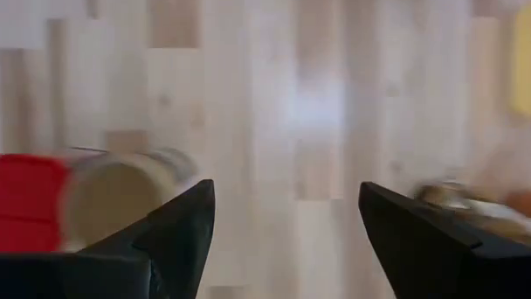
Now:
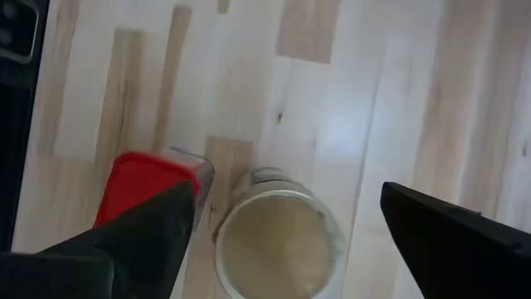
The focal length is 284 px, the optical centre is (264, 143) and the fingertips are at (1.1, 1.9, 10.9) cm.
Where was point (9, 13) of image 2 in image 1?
out of view
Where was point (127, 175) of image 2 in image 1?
[2, 175]
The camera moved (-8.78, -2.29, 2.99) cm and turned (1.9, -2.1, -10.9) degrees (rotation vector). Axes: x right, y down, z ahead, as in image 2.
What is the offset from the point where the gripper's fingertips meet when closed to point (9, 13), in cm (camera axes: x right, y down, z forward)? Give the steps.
Match in image 1: out of view, so can't triangulate
Estimated depth ≈ 20.8 cm
Right of the camera ≈ -18.9 cm
Down from the camera ≈ -9.7 cm
From the fingertips = (right, down, depth) − fingertips = (-18.9, -9.7, 20.8) − (1.1, 1.9, 10.9) = (-20.0, -11.6, 9.9) cm
Between the fingers? no
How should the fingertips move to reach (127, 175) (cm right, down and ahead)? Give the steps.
Match in image 1: (2, 175)
Lens distortion: small
Corrected for the turn = (2, 175) rotated by (-1.9, 2.1, 10.9) degrees = (18, 136)
Parallax in x = 18 − 127 = -109 px
Pixels from centre = 18 − 264 = -246 px
Depth = (focal length × move right − pixels from centre × move ahead) / parallax = (284 × (-8.78) − (-246) × 2.99) / (-109) = (-2493.52 − (-735.54)) / (-109) = -1757.98 / (-109) = 16.1 cm
Right of the camera = (x − centre x) × depth / focal length = (127 − 264) × 16.1 / 284 = -7.8 cm
Down from the camera = (y − centre y) × depth / focal length = (175 − 143) × 16.1 / 284 = 1.8 cm
From the fingertips = (right, down, depth) − fingertips = (-7.8, 1.8, 16.1) − (1.1, 1.9, 10.9) = (-8.9, -0.1, 5.2) cm
Between the fingers? no
